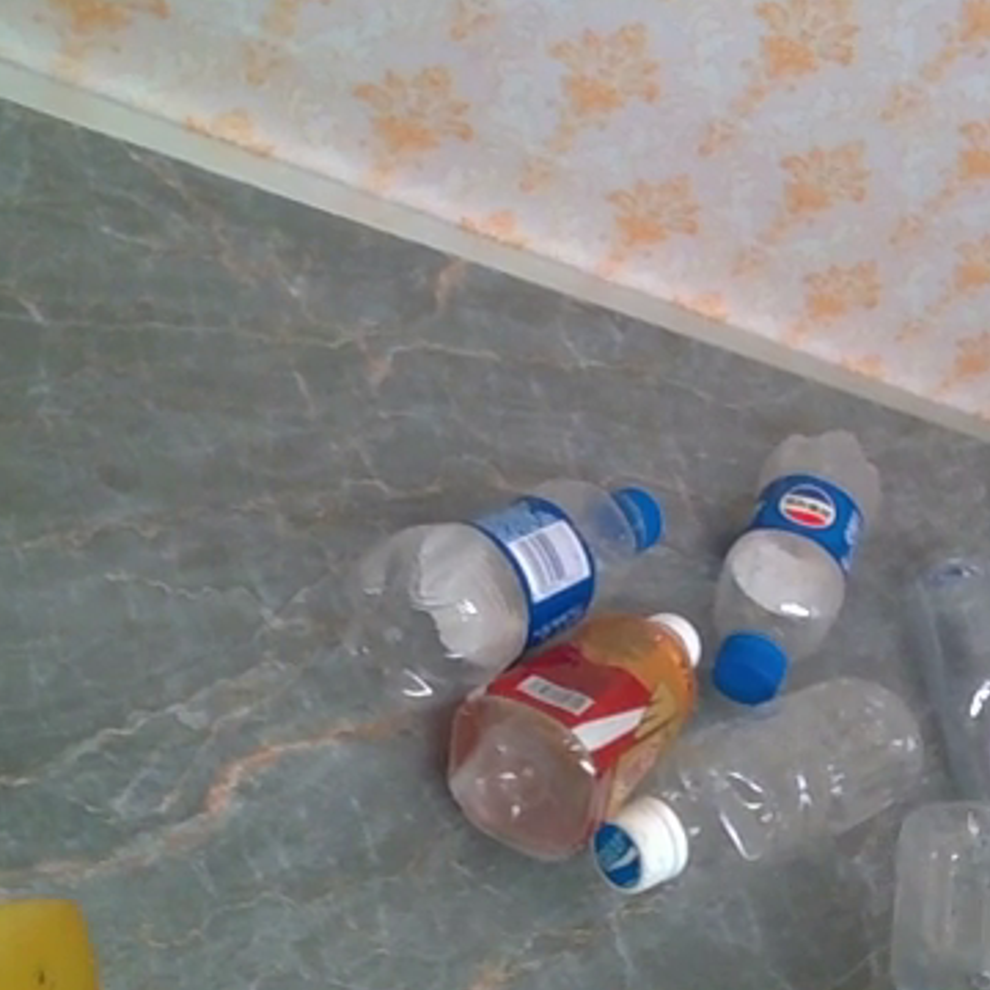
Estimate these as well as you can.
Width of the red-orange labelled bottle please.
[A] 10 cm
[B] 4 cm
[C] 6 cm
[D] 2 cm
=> [C] 6 cm
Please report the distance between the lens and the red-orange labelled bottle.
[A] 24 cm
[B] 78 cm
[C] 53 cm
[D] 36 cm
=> [D] 36 cm
